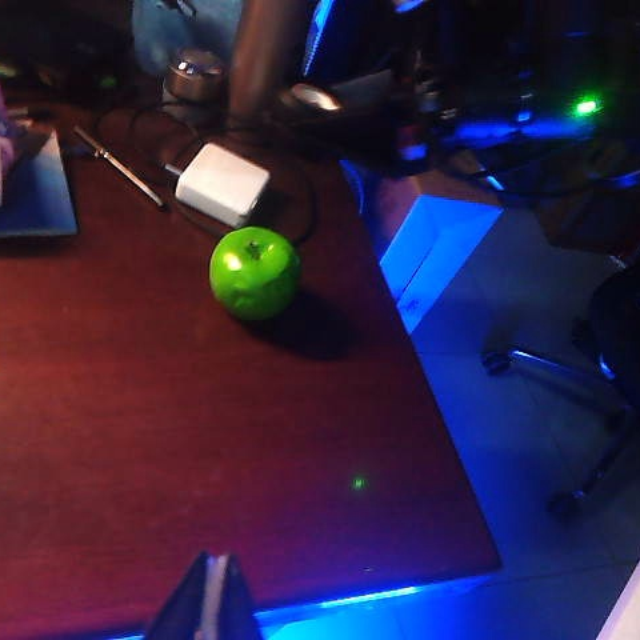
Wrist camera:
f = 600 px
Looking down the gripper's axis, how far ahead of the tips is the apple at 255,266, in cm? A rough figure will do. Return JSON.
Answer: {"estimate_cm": 41}
